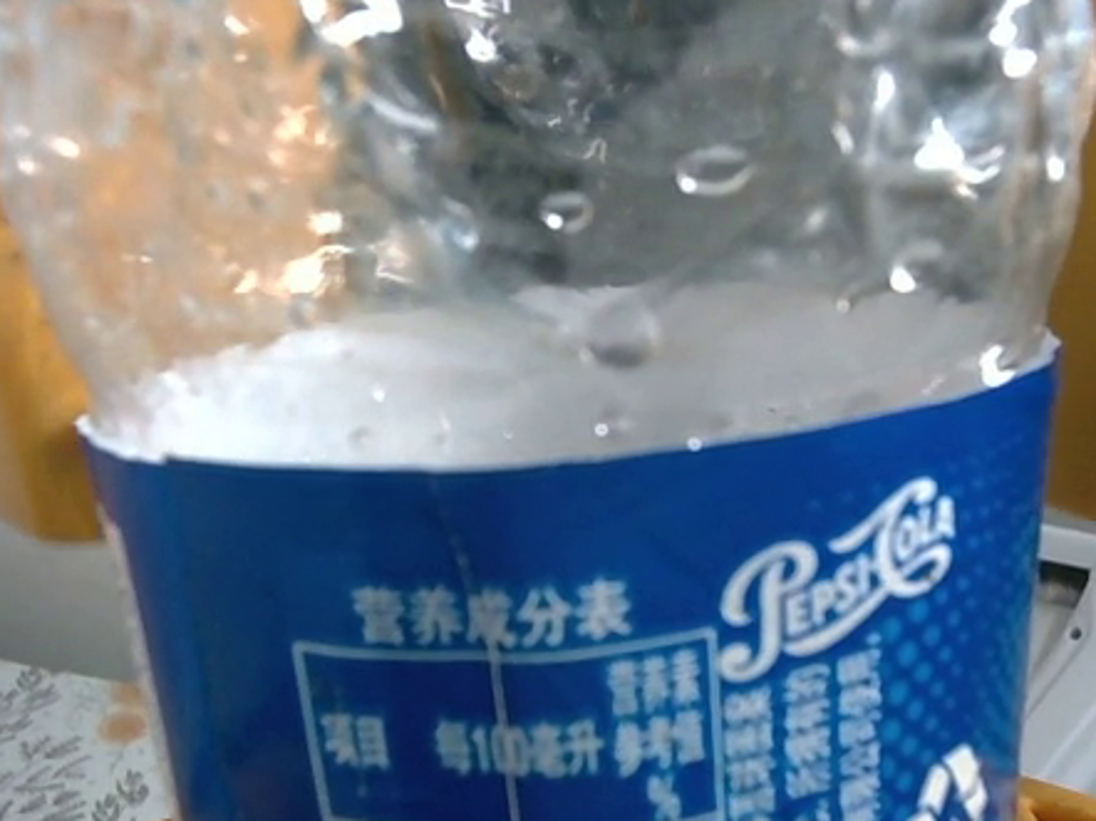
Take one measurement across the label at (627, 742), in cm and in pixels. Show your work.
Real size ≈ 5.3 cm
Endpoints: (173, 780), (1018, 711)
Size in pixels = √((1018 − 173)² + (780 − 711)²) = 848 px
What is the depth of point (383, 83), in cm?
5.7
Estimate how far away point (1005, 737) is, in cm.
6.4
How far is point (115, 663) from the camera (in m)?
0.822
